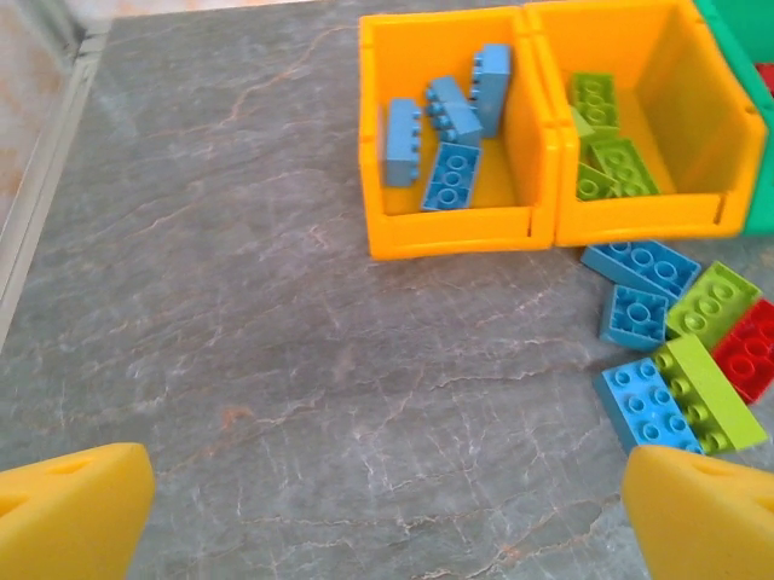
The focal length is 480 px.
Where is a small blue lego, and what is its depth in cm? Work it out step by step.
Position in the image: (455, 168)
Opposite edges: (432, 175), (473, 183)
Apparent span = √((473 − 432)² + (183 − 175)²) = 42 px
Real span ≈ 3.1 cm
Distance from the camera = focal length × real span / apparent span = 480 × 3.1 / 42 = 35.4 cm
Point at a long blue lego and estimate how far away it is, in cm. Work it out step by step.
Position in the image: (646, 417)
Opposite edges: (617, 433), (673, 400)
Apparent span = √((673 − 617)² + (433 − 400)²) = 65 px
Real span ≈ 3.6 cm
Distance from the camera = focal length × real span / apparent span = 480 × 3.6 / 65 = 26.6 cm
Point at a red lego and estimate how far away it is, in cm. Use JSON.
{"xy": [743, 353], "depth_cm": 27.8}
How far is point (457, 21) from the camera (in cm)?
34.6
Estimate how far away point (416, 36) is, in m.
0.354
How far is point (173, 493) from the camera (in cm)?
28.1
